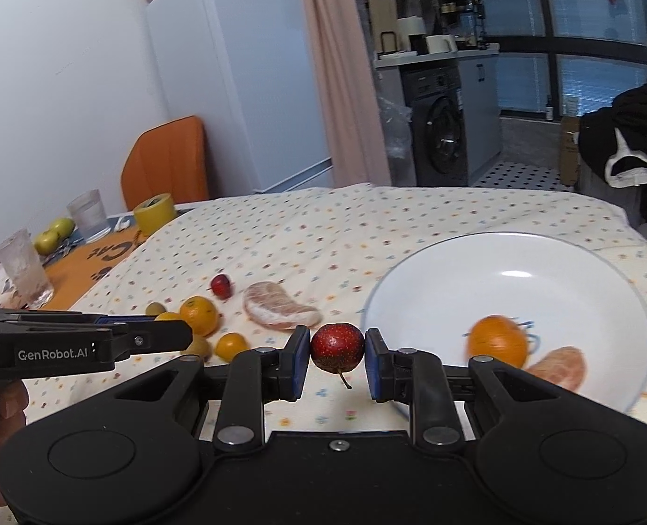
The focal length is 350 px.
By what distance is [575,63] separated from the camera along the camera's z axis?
1.676m

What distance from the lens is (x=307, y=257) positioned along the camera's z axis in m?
0.390

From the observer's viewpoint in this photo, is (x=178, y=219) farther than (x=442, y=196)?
Yes

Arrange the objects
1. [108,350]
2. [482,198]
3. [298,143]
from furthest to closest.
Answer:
[298,143] > [482,198] > [108,350]

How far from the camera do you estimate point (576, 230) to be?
31.4 cm

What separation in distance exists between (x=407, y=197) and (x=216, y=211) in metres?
0.326

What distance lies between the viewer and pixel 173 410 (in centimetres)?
6.4

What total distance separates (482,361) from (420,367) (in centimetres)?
1.8

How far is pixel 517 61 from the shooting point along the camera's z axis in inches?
78.49

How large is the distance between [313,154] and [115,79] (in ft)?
2.885

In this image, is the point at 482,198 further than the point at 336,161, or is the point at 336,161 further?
the point at 336,161

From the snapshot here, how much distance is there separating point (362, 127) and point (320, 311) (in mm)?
1098

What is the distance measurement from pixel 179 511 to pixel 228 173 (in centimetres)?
120.5

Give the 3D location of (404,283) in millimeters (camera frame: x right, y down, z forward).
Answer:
(63, 16, 267)

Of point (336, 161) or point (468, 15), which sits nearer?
point (336, 161)

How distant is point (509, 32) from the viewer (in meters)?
1.910

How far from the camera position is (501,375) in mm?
78

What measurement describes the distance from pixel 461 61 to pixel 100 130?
1926 millimetres

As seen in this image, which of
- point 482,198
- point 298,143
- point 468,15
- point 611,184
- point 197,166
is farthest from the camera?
point 468,15

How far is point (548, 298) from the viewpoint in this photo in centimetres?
23.5

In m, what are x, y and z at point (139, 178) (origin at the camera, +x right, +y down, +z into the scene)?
(-0.731, -0.327, 1.218)

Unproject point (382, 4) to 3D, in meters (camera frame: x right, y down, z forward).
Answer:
(0.263, -1.218, 1.308)

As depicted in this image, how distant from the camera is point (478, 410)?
0.249 feet
